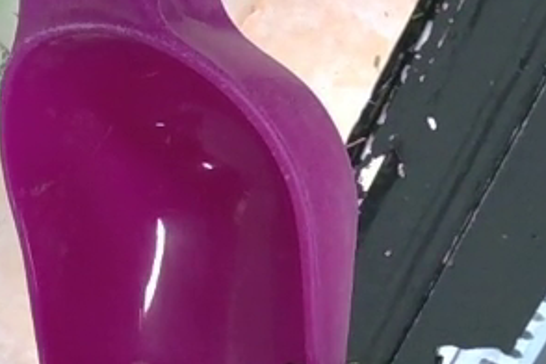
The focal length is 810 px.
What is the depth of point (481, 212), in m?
0.38
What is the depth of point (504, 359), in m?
0.41
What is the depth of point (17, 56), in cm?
11.8
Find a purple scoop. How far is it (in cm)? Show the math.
Pixel: (177, 169)
Edges: (10, 191), (333, 130)
Span in the image = sqrt((333 - 10)**2 + (191 - 130)**2) = 329 px
Actual span ~ 5.7 cm
Distance from the camera = focal length * actual span / span in the image = 810 * 5.7 / 329 = 14.0 cm
